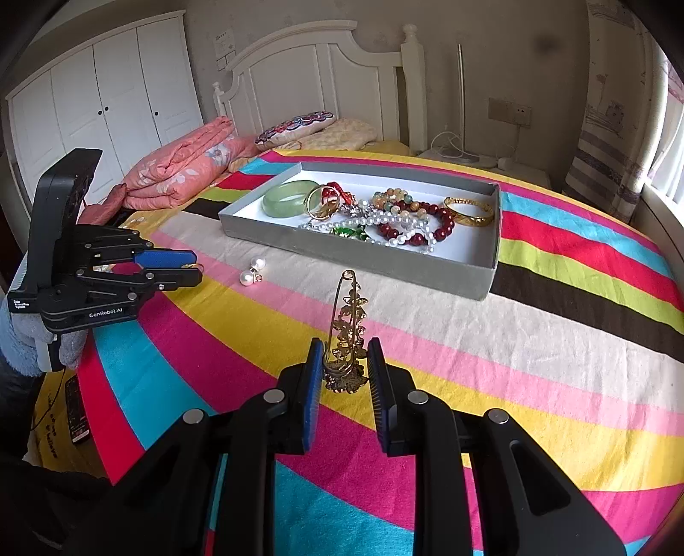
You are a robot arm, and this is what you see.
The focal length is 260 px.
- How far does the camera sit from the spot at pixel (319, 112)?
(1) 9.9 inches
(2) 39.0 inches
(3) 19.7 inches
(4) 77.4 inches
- 2
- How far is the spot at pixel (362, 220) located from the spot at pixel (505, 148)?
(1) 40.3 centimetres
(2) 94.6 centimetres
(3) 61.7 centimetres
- 2
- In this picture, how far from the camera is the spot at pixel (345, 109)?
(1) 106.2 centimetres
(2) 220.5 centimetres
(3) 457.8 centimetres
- 1
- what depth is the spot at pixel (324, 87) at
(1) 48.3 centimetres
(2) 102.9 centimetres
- 2
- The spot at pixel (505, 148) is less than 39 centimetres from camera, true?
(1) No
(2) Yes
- 1
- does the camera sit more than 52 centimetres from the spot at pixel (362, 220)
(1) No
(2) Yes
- 1
